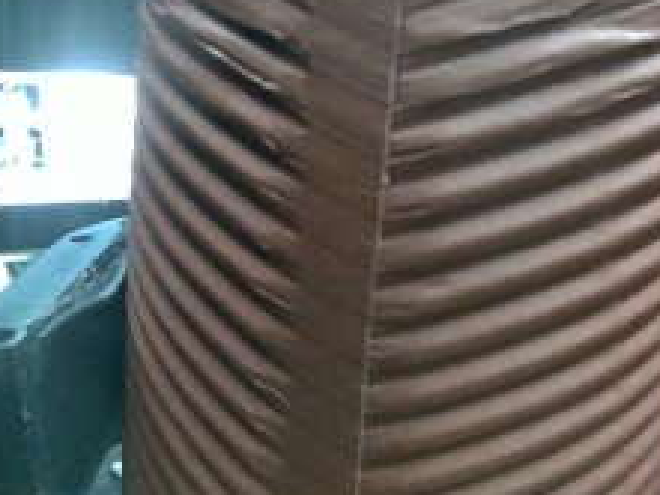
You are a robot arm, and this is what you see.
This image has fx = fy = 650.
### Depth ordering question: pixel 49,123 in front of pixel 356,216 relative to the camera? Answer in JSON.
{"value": false}

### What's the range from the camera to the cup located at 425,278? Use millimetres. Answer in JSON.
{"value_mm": 51}

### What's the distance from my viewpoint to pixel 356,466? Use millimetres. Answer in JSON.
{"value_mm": 55}

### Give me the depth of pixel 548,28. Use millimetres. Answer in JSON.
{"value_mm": 48}

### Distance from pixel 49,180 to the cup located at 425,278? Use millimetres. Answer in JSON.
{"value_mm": 1791}

